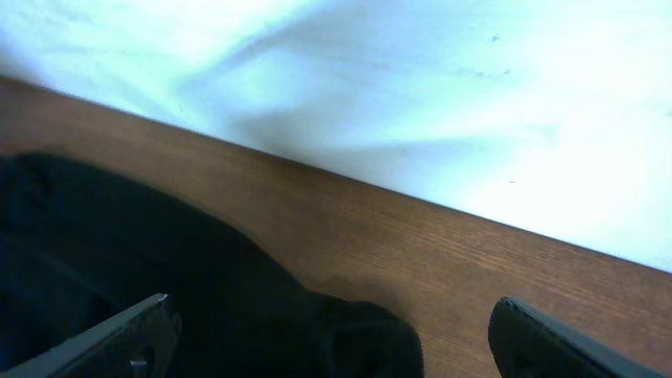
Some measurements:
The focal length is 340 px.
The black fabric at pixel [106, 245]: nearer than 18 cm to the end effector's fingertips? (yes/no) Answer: no
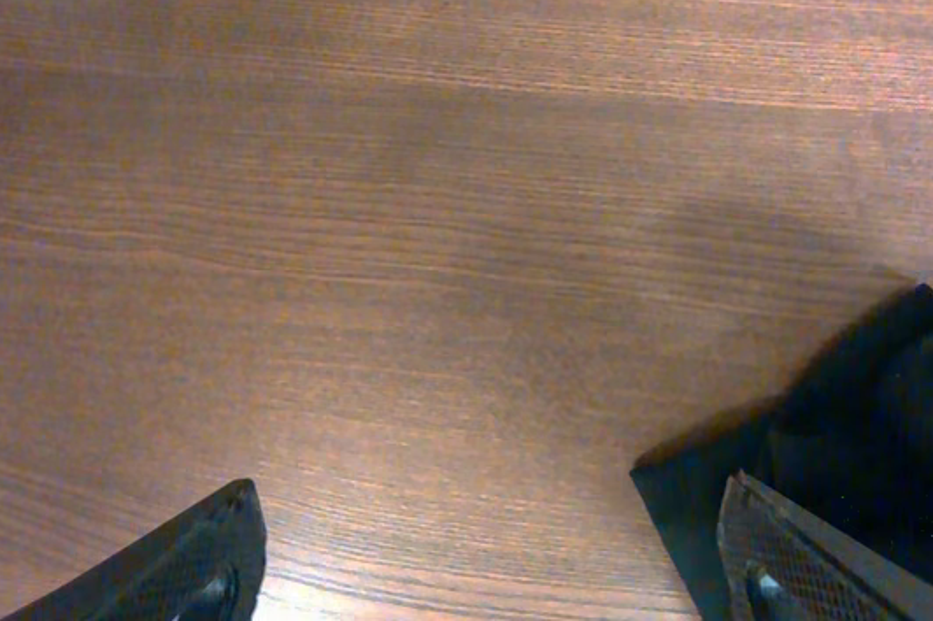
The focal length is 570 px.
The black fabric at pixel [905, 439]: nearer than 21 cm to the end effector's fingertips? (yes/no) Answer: no
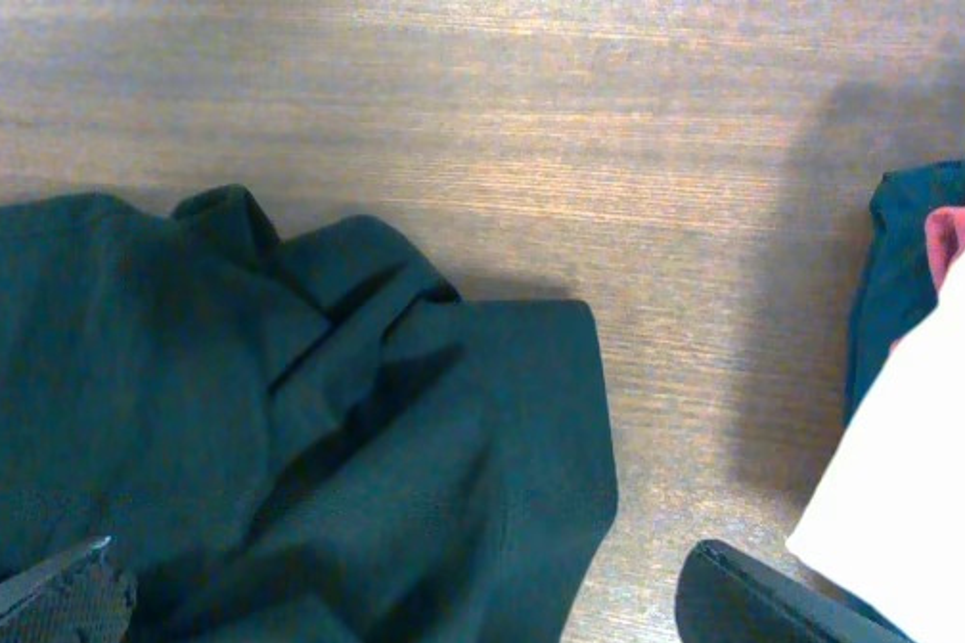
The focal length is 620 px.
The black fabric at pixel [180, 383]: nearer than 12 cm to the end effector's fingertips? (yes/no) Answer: no
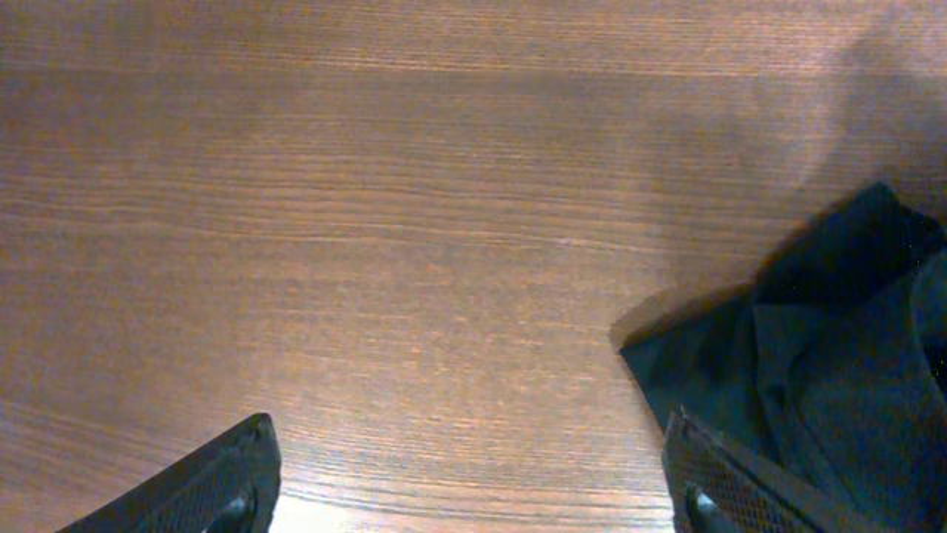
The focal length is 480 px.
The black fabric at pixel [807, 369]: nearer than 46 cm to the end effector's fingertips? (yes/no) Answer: yes
